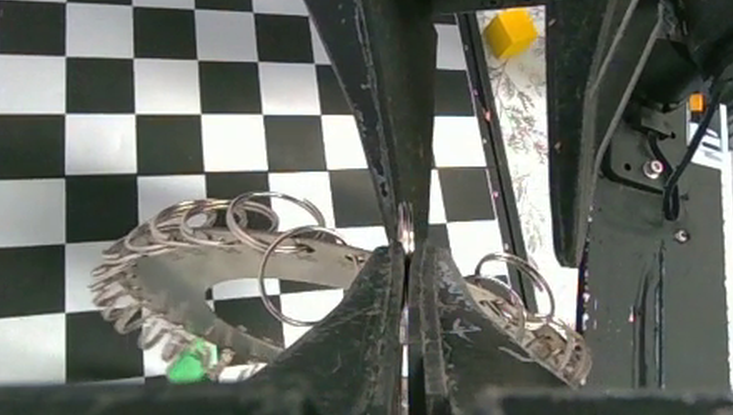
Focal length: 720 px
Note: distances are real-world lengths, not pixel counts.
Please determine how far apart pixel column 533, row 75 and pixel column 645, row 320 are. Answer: 194 millimetres.
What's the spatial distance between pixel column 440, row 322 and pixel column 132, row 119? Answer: 347 millimetres.
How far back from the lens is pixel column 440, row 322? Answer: 98 millimetres.
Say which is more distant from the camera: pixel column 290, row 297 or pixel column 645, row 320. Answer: Pixel column 645, row 320.
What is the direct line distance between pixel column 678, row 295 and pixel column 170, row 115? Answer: 362 millimetres.
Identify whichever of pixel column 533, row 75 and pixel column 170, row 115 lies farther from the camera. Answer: Pixel column 533, row 75.
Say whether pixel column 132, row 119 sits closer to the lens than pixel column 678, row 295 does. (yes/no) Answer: Yes.
